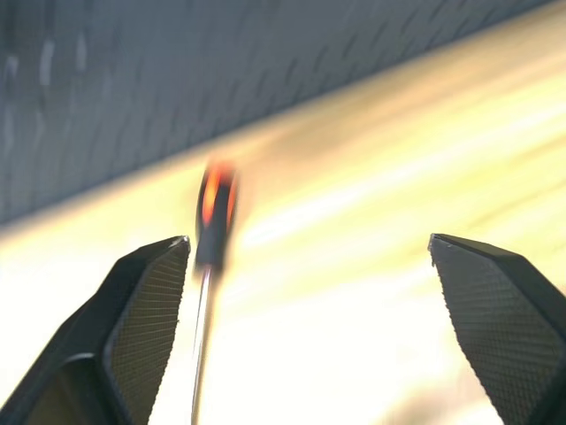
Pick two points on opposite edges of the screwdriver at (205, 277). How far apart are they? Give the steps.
Physical span ≈ 15.4 cm
Edge pixels: (193, 374), (221, 163)
Span in the image = sqrt((221 - 193)^2 + (374 - 163)^2) = 213 px
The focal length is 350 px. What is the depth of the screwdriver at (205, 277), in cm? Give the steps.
Depth = focal length * physical span / span in the image = 350 * 15.4 / 213 = 25.3 cm
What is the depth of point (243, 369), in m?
0.198
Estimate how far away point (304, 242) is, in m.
0.230
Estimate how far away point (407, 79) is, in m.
0.281
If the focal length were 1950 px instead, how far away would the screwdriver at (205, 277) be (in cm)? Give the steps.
Depth = focal length * physical span / span in the image = 1950 * 15.4 / 213 = 141.0 cm
